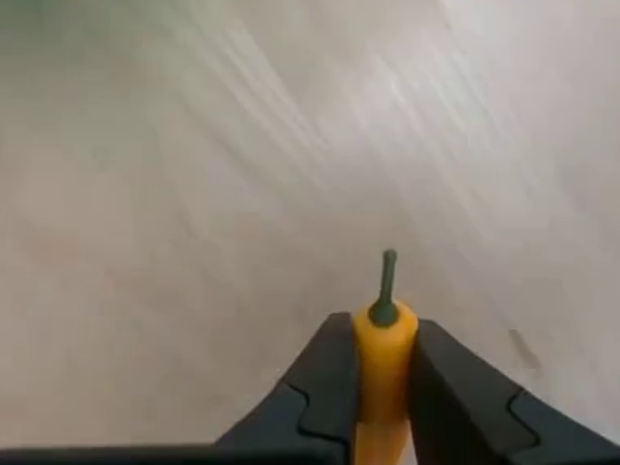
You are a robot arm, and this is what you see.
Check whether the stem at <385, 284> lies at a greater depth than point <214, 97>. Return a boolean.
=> False
